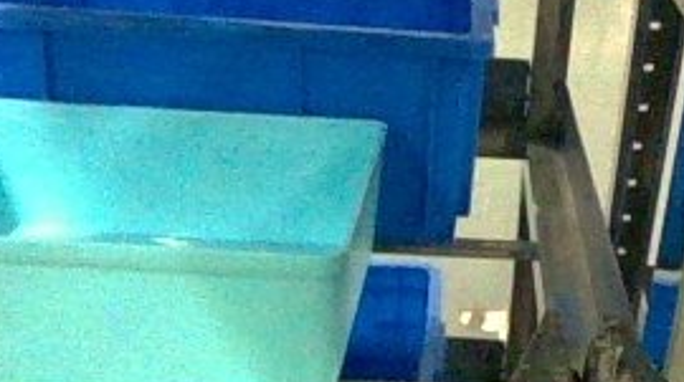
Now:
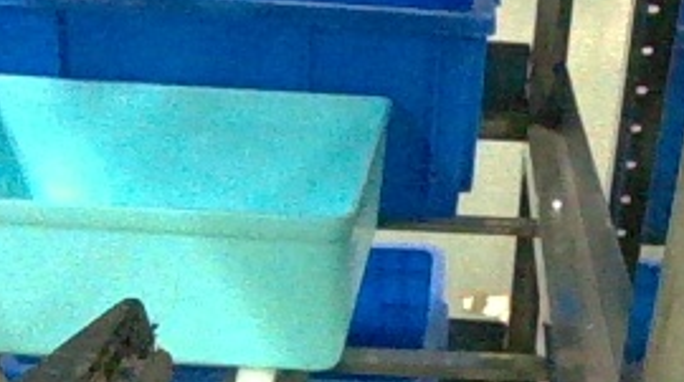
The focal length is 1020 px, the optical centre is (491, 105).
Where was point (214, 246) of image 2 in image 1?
[202, 283]
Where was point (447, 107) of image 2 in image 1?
[444, 130]
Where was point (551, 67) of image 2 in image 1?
[550, 84]
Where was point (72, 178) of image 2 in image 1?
[57, 205]
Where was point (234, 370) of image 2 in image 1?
out of view
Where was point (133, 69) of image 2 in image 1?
[121, 91]
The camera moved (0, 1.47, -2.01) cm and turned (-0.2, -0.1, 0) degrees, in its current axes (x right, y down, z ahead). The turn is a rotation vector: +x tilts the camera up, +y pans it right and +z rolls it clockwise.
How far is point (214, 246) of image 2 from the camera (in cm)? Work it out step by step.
Same point in image 1: (202, 283)
Lens distortion: small
Without the rotation = (202, 283) rotated by (0.2, 0.1, 0) degrees = (204, 279)
Disparity in y = 279 - 246 = 33 px
Pixels from centre = 279 - 105 = 174 px
Depth = (focal length * move down - pixels from centre * move ahead) / disparity = (1020 * 1.47 - 174 * (-2.01)) / 33 = (1499.4 - (-349.74)) / 33 = 1849.14 / 33 = 56.0 cm
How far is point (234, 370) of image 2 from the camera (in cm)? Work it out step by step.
Same point in image 1: out of view, so can't triangulate
Estimated depth: about 60.0 cm
